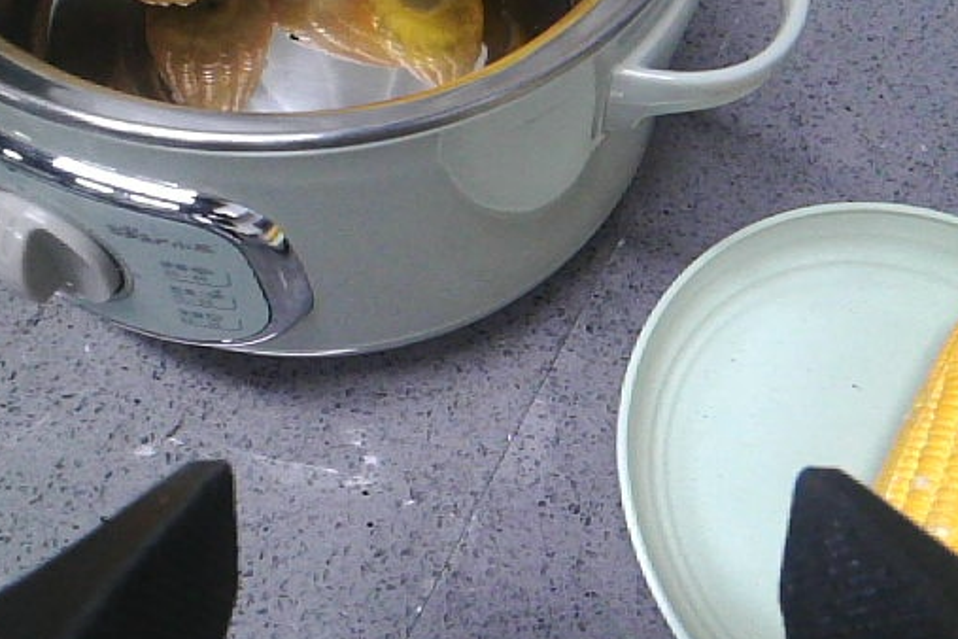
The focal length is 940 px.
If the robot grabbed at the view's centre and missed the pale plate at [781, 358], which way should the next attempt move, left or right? right
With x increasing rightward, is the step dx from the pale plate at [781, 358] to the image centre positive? no
